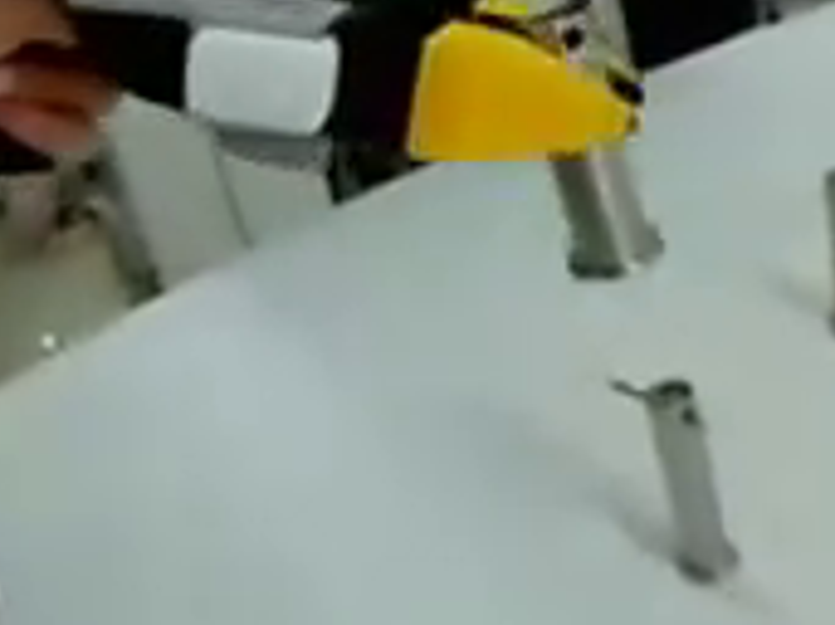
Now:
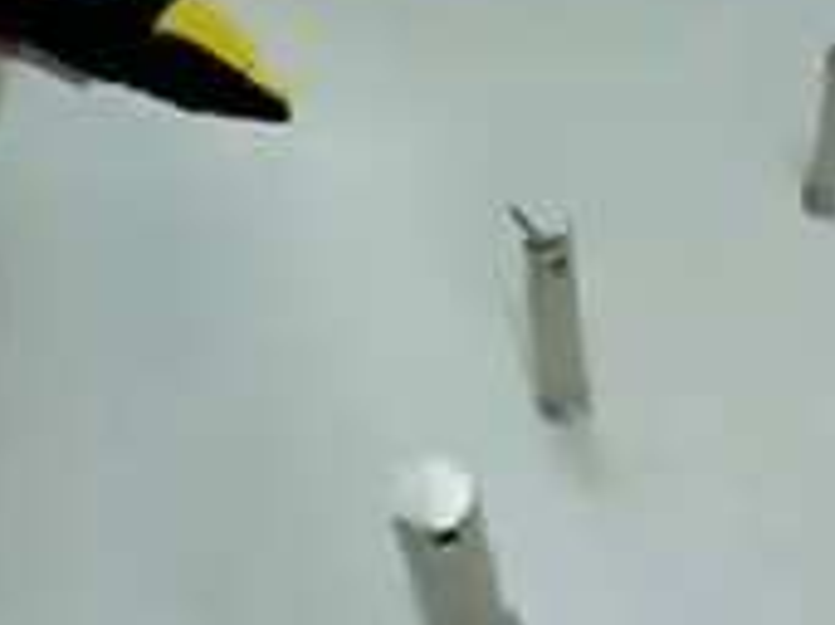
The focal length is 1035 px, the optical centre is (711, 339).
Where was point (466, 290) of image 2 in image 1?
[556, 499]
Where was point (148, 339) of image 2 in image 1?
out of view
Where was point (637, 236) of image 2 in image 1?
[698, 405]
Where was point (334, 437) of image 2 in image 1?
out of view
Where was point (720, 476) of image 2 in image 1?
out of view
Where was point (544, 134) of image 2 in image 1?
[562, 349]
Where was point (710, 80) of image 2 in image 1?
[693, 261]
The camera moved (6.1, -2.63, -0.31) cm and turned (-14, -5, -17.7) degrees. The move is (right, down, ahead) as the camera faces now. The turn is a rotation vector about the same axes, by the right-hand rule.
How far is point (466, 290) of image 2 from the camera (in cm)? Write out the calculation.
Same point in image 1: (556, 499)
Lens distortion: small
With the camera's turn undone = (556, 499) rotated by (14, 5, 17.7) degrees = (645, 208)
Shift in x = 645 - 466 = 179 px
Pixels from centre = 645 - 711 = -66 px
Depth = (focal length · move right - pixels from centre · move ahead) / shift = (1035 · 6.1 - (-66) · (-0.31)) / 179 = (6313.5 - 20.46) / 179 = 6293.04 / 179 = 35.2 cm
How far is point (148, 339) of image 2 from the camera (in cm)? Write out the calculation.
Same point in image 1: out of view, so can't triangulate
Estimated depth ≈ 32.5 cm
